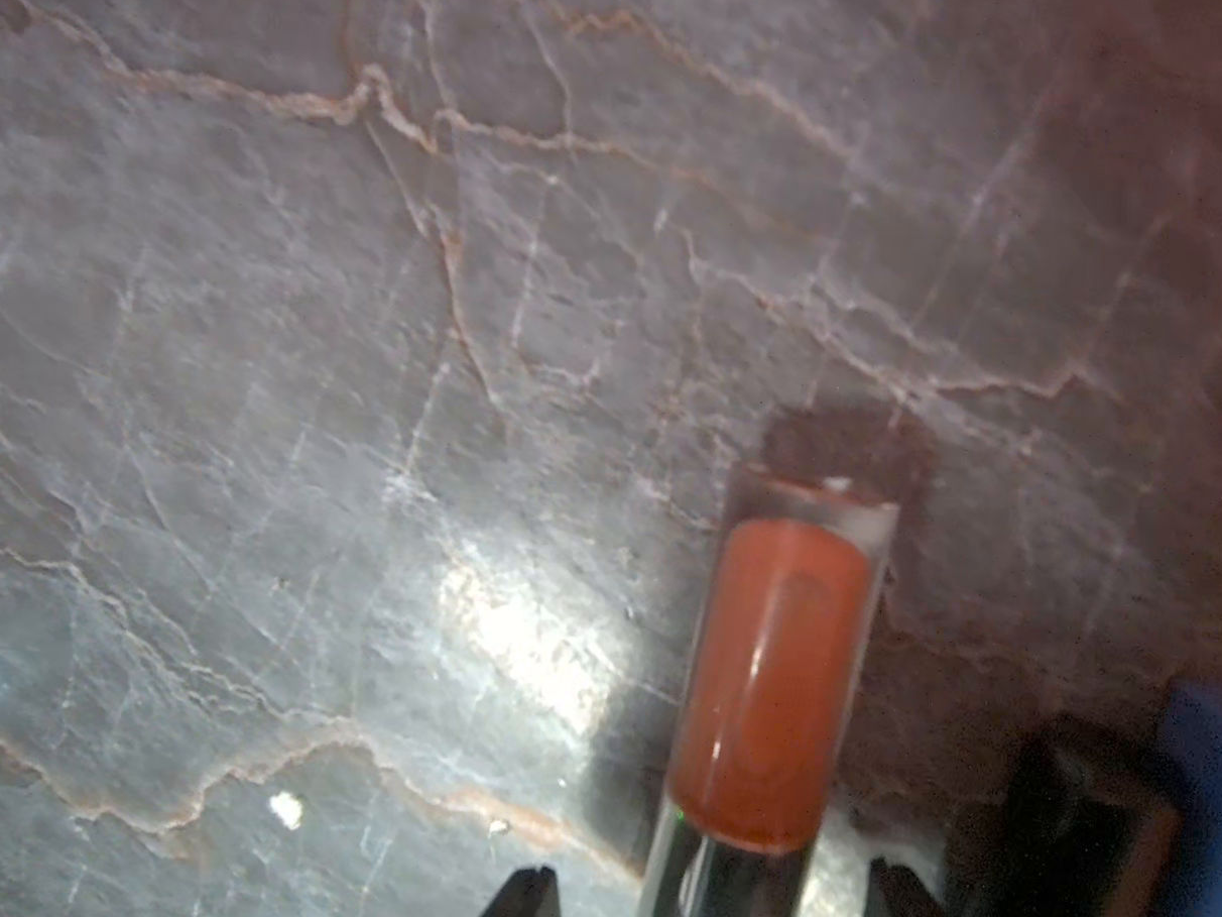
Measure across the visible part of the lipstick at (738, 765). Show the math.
Real size ≈ 2.2 cm
Edges: (670, 748), (830, 788)
Size in pixels = √((830 - 670)² + (788 - 748)²) = 165 px
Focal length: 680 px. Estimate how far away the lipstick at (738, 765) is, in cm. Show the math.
Depth = focal length × real size / size in pixels = 680 × 2.2 / 165 = 9.1 cm
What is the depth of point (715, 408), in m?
0.10
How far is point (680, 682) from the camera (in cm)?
10.7
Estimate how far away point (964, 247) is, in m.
0.09
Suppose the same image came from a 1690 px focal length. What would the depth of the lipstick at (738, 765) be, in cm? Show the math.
Depth = focal length × real size / size in pixels = 1690 × 2.2 / 165 = 22.5 cm
